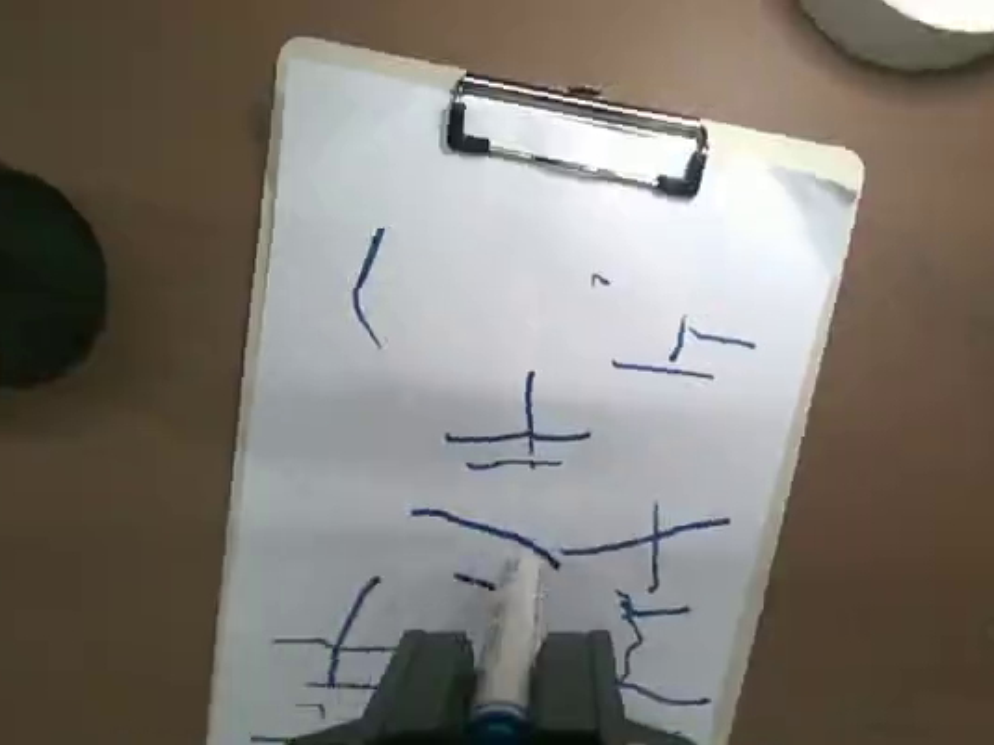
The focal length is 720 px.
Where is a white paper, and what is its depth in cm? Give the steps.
Location: (513, 270)
Edges: (244, 413), (787, 486)
Size in the image = sqrt((787 - 244)^2 + (486 - 413)^2) = 548 px
Physical size: about 22.0 cm
Depth = focal length * physical size / size in the image = 720 * 22.0 / 548 = 28.9 cm
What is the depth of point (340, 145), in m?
0.263
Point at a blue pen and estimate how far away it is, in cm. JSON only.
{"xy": [497, 734], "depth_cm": 11.9}
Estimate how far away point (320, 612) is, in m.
0.295
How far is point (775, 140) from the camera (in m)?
0.271
